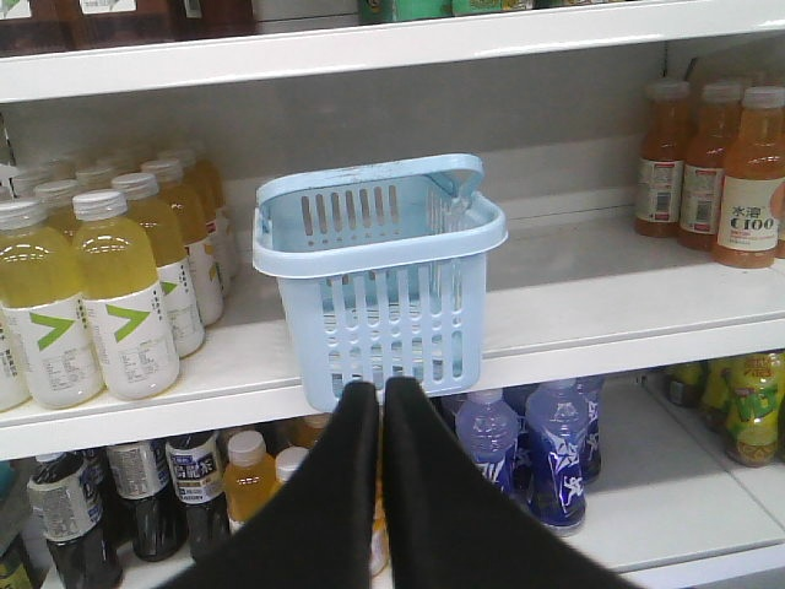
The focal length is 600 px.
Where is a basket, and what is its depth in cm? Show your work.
Location: (380, 296)
Opposite edges: (281, 297), (486, 268)
Size in the image = sqrt((486 - 281)**2 + (297 - 268)**2) = 207 px
True size ~ 15.9 cm
Depth = focal length * true size / size in the image = 600 * 15.9 / 207 = 46.1 cm
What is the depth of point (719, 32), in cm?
47.8
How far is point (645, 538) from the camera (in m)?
0.729
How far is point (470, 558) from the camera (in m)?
0.062
